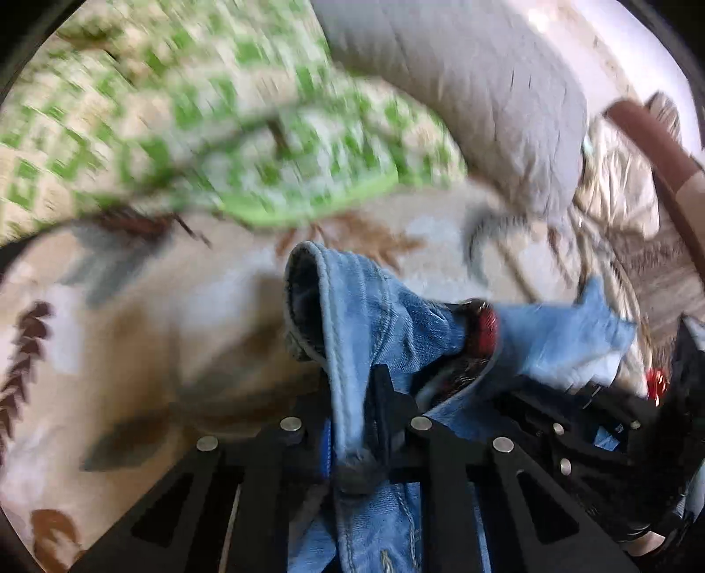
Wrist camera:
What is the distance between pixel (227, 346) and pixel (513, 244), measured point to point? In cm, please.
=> Close to 33.5 centimetres.
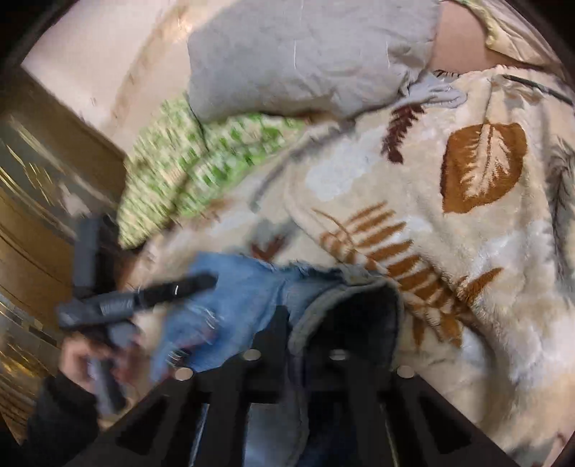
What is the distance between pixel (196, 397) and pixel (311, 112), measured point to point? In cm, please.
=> Close to 42.1 centimetres.
